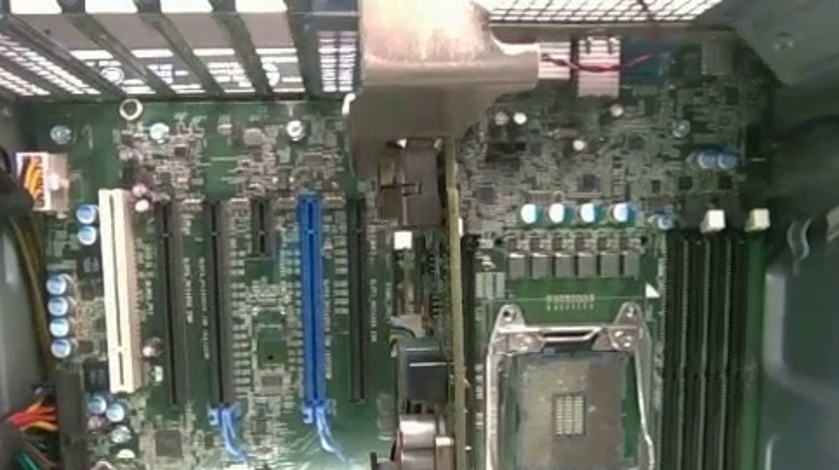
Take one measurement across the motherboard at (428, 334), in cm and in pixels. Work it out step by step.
Actual size ≈ 31.5 cm
Opposite edges: (52, 333), (757, 335)
Apparent size = √((757 - 52)² + (335 - 333)²) = 705 px
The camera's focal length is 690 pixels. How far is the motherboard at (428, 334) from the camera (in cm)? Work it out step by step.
Depth = focal length × actual size / apparent size = 690 × 31.5 / 705 = 30.8 cm
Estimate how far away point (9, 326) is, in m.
0.28
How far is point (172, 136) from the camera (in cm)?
29.3
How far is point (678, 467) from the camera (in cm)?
31.8
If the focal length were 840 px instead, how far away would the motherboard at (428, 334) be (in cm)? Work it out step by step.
Depth = focal length × actual size / apparent size = 840 × 31.5 / 705 = 37.5 cm
